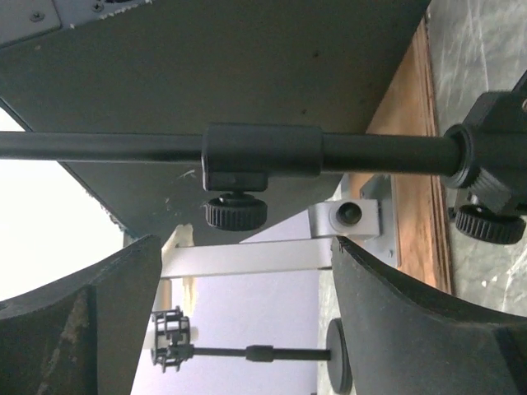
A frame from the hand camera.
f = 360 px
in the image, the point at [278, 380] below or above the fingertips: Below.
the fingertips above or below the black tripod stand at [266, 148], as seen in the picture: Below.
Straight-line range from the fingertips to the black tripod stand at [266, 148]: 4.8 centimetres.
